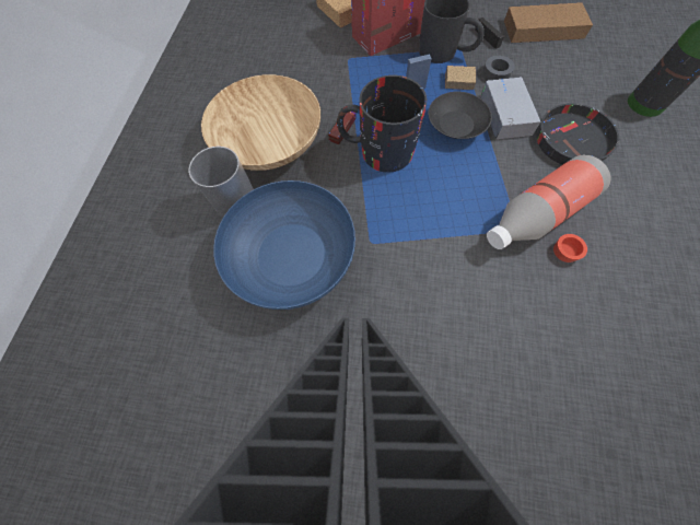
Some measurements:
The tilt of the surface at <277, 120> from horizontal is 1 degree.
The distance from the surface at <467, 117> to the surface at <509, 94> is 2.9 inches.
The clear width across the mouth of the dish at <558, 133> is 4.5 inches.
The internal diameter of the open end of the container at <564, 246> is 1.2 inches.
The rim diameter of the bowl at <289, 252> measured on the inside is 7.3 inches.
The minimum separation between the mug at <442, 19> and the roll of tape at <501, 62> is 1.1 inches.
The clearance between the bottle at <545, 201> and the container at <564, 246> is 0.7 inches.
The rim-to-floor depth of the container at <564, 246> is 0.5 inches.
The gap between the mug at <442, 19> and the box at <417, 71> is 2.3 inches.
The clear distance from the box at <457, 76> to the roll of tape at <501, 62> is 0.7 inches.
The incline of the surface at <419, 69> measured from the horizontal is 90 degrees.
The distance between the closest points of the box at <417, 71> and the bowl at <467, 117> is 2.0 inches.
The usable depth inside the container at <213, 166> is 3.4 inches.
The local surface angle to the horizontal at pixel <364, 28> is 90 degrees.
